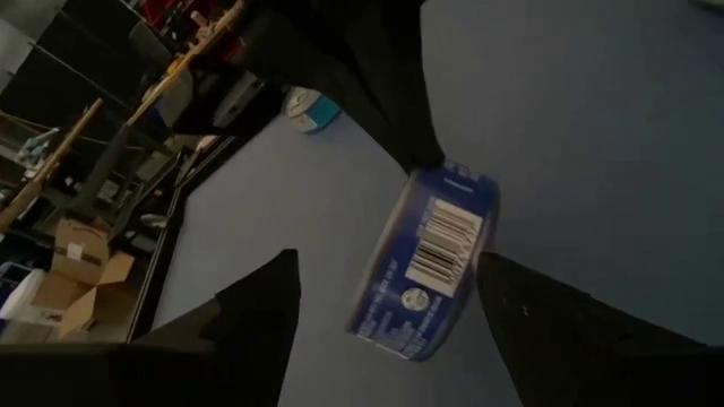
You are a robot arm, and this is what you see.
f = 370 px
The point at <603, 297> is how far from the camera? It's about 6 inches away.
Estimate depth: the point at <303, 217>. Approximately 14 inches.
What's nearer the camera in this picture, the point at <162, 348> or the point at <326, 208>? the point at <162, 348>
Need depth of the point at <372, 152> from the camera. Approximately 13 inches.
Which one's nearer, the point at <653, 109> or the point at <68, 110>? The point at <653, 109> sits closer.
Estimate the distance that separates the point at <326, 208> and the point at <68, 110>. I'd say 184 inches.
